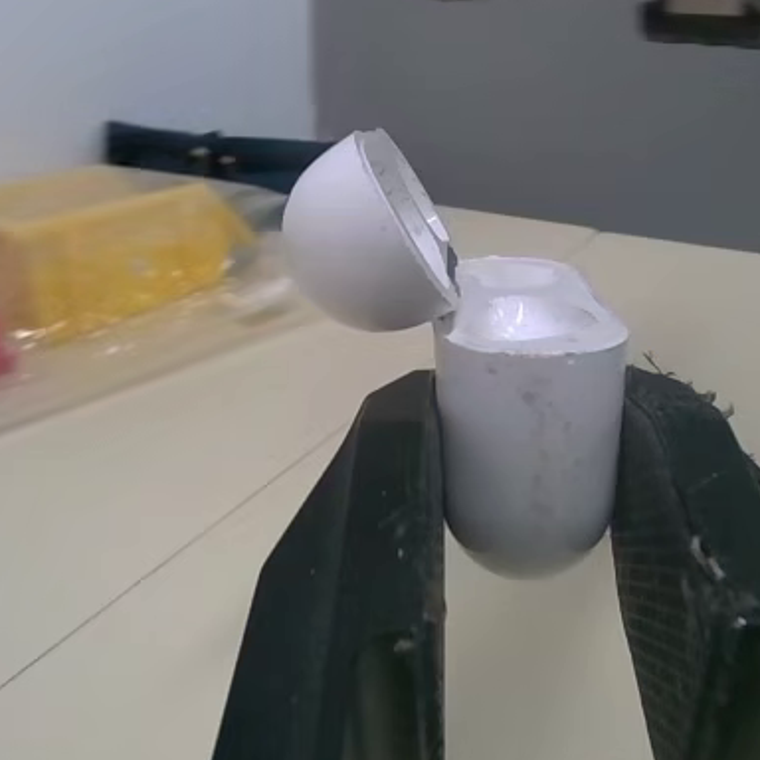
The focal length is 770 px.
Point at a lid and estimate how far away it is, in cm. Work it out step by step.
Location: (371, 258)
Endpoints: (322, 157), (407, 327)
Span in pixels = sqrt((407 - 322)^2 + (327 - 157)^2) = 190 px
True span: about 2.0 cm
Depth = focal length * true span / span in pixels = 770 * 2.0 / 190 = 8.1 cm
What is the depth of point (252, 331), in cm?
48.7
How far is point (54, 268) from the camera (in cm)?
46.0
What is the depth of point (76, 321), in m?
0.461
